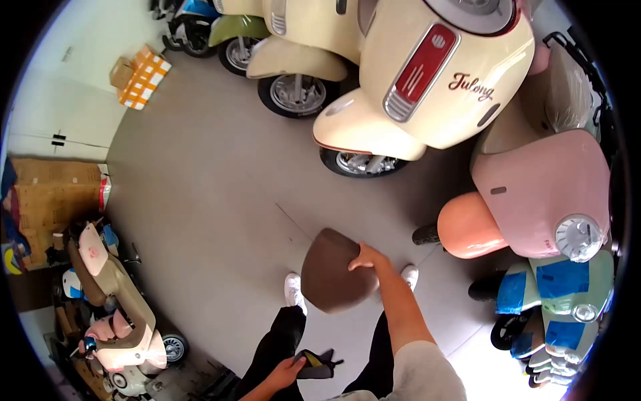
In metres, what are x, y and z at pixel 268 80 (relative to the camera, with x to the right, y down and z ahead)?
(-0.203, -0.568, 0.818)

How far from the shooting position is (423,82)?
312 millimetres

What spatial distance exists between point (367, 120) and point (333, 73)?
321mm

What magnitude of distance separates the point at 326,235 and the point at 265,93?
0.72 m

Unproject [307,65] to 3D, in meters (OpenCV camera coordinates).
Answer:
(-0.018, -0.517, 0.653)

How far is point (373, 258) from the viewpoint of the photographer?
611mm

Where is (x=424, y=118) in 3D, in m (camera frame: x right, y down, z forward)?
(0.284, -0.214, 0.432)

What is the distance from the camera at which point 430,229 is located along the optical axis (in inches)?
27.41

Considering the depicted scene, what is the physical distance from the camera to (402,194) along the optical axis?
0.95 metres

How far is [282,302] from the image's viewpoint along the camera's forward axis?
115.9 centimetres

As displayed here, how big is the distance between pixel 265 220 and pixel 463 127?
1037mm

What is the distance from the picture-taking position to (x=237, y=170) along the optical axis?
3.845 feet

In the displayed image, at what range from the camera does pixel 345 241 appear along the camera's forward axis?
732 mm

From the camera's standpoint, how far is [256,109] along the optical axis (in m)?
1.16

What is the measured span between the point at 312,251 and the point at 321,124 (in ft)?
1.53

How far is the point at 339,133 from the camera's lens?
0.62 m
